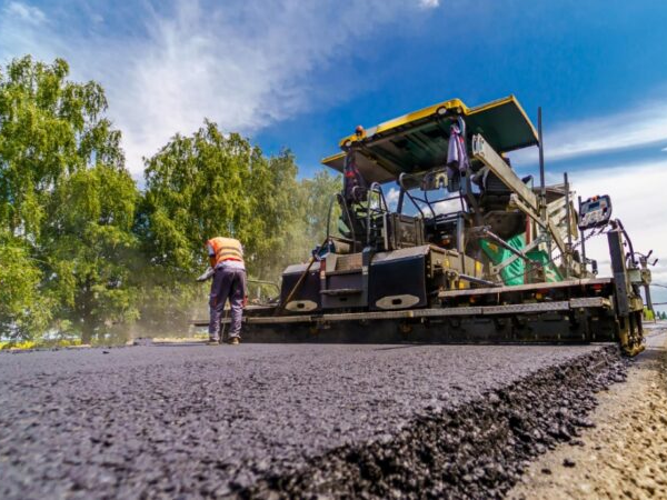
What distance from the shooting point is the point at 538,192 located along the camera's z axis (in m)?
6.28

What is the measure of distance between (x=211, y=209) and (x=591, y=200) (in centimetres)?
1611

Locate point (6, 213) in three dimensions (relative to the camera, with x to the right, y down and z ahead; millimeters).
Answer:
(-10273, -1150, 14546)

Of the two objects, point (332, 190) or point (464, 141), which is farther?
point (332, 190)

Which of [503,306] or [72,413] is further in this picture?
[503,306]

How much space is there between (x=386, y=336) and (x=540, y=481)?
3453 mm

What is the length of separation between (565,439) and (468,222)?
4108 mm

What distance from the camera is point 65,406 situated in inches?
54.0

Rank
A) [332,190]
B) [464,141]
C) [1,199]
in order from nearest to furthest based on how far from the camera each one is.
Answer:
[464,141], [1,199], [332,190]

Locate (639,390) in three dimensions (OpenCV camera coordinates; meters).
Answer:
(1.94, 0.89, 2.49)

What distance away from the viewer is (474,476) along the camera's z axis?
3.83 feet

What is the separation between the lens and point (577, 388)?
2.26 meters

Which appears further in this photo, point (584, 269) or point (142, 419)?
point (584, 269)

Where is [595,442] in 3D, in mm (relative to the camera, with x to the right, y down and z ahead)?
(1040, 766, 1577)

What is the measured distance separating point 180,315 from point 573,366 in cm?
1939

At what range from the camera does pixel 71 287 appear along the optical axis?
1555 cm

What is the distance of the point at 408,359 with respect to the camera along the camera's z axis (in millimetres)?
2513

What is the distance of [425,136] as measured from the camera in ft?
18.3

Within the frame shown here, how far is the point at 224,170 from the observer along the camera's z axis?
62.8ft

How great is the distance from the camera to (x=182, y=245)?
17.5 m

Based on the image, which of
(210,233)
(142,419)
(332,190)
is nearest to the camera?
(142,419)

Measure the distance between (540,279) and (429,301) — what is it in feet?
6.71

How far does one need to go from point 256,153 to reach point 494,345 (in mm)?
19539
